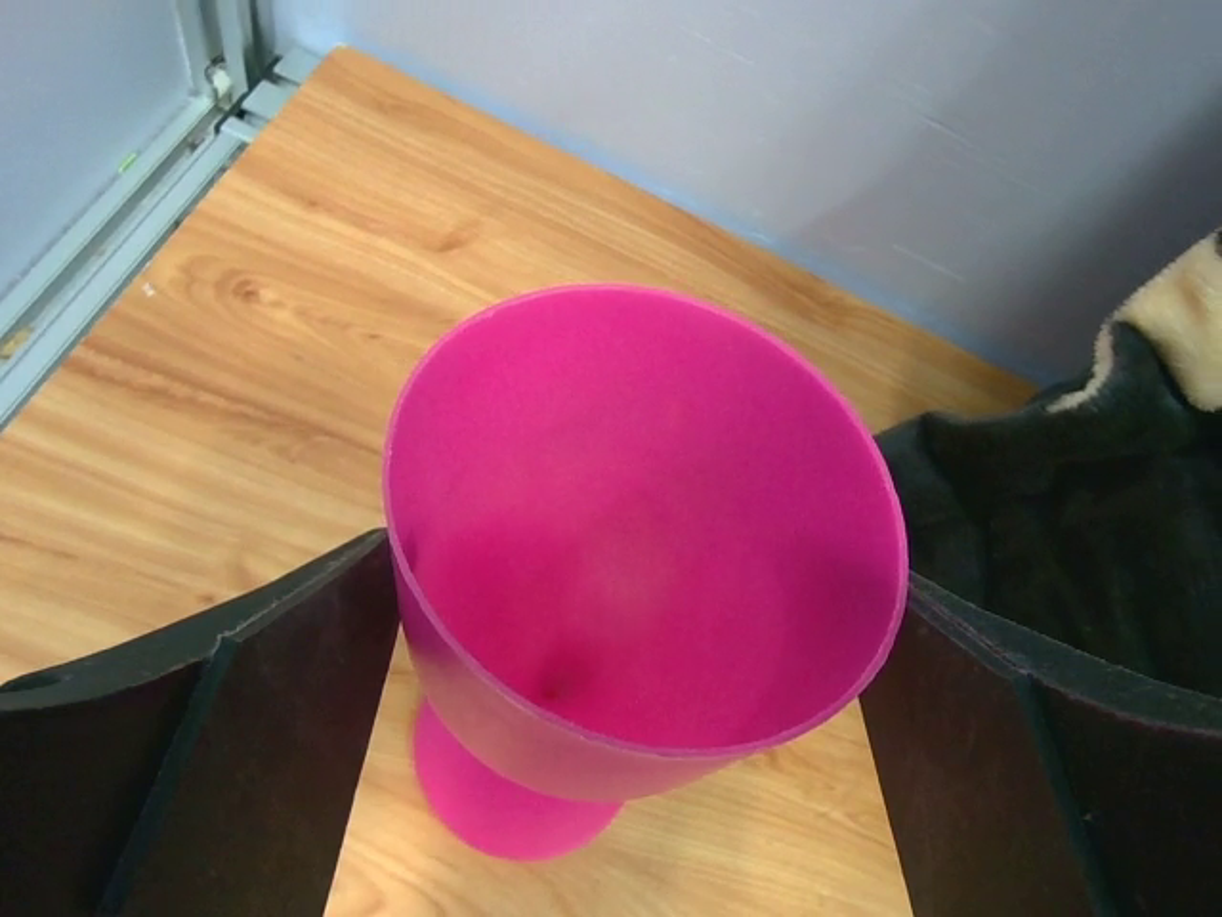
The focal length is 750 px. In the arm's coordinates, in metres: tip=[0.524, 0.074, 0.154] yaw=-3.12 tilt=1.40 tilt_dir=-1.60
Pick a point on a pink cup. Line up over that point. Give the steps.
Pink cup: at (646, 526)
Going straight down, the gripper lands at: (578, 606)
Offset right in the image ≈ 0.008 m
Offset up in the image ≈ 0.012 m
Image right, in the arm's axes = (cos(yaw), sin(yaw)) = (cos(-3.12), sin(-3.12)) = (-1.000, -0.022)
Image up, in the arm's axes = (-sin(yaw), cos(yaw)) = (0.022, -1.000)
Move = offset right · image right + offset up · image up = 0.008 · (-1.000, -0.022) + 0.012 · (0.022, -1.000) = (-0.008, -0.012) m
Goal = tip + move = (0.524, 0.074) + (-0.008, -0.012) = (0.516, 0.062) m
Length of the move = √((-0.008)² + (-0.012)²) = 0.014 m
Lined up before the move (within 0.02 m)? 0.014 < 0.02, so yes
